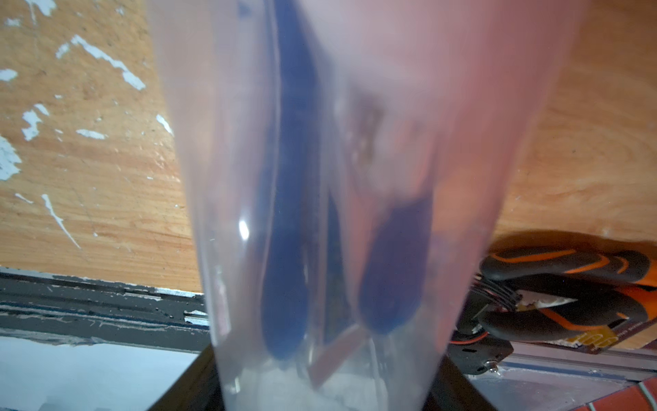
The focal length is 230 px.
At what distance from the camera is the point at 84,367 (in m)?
0.329

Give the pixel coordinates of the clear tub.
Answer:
[355,159]

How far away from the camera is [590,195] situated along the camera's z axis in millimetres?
138

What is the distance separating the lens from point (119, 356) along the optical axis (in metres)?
0.304

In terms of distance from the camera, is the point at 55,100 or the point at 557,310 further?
the point at 557,310

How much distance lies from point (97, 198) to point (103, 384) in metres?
0.403

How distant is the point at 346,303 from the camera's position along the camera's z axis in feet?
0.472

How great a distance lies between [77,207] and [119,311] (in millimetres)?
136

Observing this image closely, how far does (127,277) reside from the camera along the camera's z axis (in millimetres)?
203

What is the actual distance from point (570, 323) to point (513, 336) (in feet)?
0.108

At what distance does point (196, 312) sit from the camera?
0.232 m

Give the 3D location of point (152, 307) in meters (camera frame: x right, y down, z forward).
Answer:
(-0.169, 0.100, 0.231)

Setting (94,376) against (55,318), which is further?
(94,376)

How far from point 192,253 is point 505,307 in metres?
0.237

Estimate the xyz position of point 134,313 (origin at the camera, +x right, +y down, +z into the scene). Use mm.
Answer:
(-194, 109, 239)

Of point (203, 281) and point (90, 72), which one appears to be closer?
point (90, 72)

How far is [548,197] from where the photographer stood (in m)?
0.140

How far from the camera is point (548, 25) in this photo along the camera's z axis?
3.72 inches
